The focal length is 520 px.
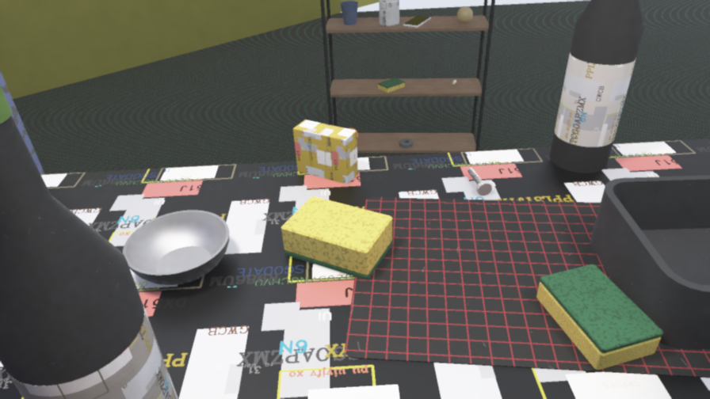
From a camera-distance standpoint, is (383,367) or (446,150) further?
(446,150)

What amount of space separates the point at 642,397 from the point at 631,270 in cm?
12.0

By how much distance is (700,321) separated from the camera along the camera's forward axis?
17.24 inches

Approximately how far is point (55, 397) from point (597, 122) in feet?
2.093

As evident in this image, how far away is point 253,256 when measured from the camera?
58.7 centimetres

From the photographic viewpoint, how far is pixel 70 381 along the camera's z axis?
0.275 metres

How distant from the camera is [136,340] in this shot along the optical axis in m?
0.299

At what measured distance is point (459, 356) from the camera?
461 mm

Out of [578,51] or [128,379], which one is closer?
[128,379]

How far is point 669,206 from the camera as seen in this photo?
22.61 inches

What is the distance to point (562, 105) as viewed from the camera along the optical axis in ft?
2.260

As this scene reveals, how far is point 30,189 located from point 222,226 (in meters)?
0.343

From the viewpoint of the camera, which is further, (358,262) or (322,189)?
(322,189)

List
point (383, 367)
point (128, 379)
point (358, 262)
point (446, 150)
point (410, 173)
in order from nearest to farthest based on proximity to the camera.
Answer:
point (128, 379), point (383, 367), point (358, 262), point (410, 173), point (446, 150)

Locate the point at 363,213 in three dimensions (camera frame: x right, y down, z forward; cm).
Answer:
(0.9, 1.5, 57.7)

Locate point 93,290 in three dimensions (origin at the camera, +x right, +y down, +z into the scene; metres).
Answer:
(-0.133, 0.046, 0.267)

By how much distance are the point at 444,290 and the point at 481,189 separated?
182 mm

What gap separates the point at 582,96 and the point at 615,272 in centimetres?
24.1

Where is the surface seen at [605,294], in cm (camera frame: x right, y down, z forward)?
(22.8, 8.7, 47.8)

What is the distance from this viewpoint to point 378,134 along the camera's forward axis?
2.716 meters

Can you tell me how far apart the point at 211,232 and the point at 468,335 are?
30.6 cm

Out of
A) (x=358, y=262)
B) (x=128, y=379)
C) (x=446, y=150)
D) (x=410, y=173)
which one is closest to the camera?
(x=128, y=379)

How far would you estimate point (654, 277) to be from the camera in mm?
454
